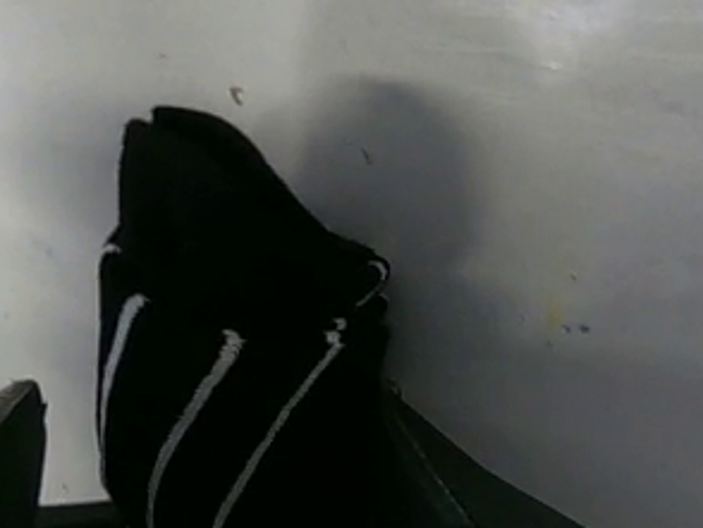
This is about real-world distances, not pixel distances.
- d(the spot at (424,397), the spot at (25,352)): 123mm
- camera depth of the spot at (25,352): 226mm
- the spot at (424,397) distance to camera: 144mm
- range to the spot at (199,361): 126mm
- line length the spot at (199,280) to the spot at (615,149): 56mm
- spatial distance the spot at (247,51) to the spot at (199,361): 47mm
